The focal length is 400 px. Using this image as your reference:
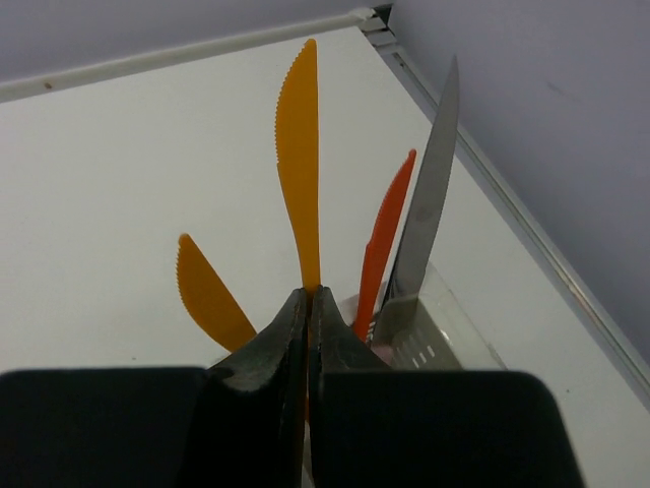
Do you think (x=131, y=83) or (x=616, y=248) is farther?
(x=131, y=83)

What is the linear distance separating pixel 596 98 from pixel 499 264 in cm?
15.0

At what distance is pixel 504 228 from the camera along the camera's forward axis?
357 mm

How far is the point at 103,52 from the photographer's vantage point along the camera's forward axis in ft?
1.366

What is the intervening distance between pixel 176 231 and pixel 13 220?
12.9cm

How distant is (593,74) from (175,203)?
13.80 inches

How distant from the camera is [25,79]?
15.83 inches

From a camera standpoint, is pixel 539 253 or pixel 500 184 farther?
pixel 500 184

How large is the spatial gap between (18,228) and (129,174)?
9.3cm

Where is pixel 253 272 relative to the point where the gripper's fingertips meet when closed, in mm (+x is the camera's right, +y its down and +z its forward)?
(-52, 1, 165)

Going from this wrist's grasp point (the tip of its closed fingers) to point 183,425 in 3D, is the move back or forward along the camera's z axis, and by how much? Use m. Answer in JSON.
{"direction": "back", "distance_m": 0.118}

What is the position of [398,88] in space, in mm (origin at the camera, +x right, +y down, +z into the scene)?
(77, -170, 432)

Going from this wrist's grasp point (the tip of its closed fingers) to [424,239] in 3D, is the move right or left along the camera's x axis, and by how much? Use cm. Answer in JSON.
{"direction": "right", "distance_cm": 4.5}

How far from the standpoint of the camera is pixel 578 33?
309mm

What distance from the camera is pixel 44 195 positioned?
0.330 m

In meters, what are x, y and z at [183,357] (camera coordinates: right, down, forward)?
(-0.100, 0.077, 0.279)

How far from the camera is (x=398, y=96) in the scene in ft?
1.398

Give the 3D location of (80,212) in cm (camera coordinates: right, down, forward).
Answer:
(-20.2, -2.8, 32.6)

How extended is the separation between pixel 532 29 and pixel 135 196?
36.9 cm

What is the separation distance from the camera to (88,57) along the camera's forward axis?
0.414 meters

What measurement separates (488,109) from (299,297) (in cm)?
36.7

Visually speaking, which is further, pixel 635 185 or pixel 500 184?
pixel 500 184

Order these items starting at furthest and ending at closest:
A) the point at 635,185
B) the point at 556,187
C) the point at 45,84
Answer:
the point at 45,84 → the point at 556,187 → the point at 635,185

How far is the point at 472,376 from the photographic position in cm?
3.3

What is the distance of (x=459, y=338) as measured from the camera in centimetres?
17.0

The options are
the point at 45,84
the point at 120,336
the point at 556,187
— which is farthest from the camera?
the point at 45,84

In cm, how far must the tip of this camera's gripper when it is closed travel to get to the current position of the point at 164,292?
19.2
